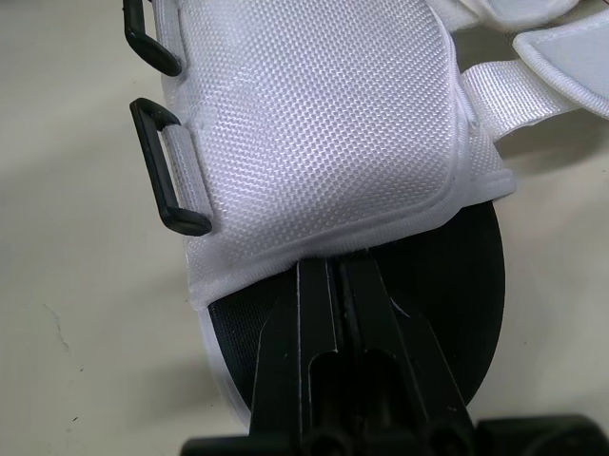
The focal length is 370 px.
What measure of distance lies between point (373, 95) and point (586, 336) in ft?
0.299

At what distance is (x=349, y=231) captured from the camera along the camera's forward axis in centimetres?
8.7

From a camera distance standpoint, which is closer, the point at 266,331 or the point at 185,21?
the point at 266,331

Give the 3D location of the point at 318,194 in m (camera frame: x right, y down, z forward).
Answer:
(0.003, -0.009, 0.087)

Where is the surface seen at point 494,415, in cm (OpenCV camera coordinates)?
(4.8, 4.7, 9.3)

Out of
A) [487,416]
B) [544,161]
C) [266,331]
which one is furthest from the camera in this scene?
[544,161]

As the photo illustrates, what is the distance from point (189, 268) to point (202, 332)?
0.018m

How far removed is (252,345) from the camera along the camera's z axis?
0.300 feet

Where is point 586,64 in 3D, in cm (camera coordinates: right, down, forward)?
(8.6, -5.1, 11.1)

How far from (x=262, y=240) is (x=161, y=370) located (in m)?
0.051

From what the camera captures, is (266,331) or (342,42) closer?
(266,331)

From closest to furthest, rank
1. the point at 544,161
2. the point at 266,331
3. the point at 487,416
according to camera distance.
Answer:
the point at 266,331 → the point at 487,416 → the point at 544,161

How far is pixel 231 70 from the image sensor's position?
9.8 cm

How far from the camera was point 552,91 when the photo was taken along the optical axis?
11.3 cm

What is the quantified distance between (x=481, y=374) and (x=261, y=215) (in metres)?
0.070

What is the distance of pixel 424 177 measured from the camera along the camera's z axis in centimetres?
9.0

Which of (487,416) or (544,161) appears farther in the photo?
(544,161)

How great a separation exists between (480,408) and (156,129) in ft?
0.352

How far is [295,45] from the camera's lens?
9.7 centimetres

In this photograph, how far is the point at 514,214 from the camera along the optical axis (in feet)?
0.386

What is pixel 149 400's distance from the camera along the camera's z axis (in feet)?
0.336

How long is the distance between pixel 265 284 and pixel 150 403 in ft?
0.163

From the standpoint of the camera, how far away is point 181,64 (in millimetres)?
103
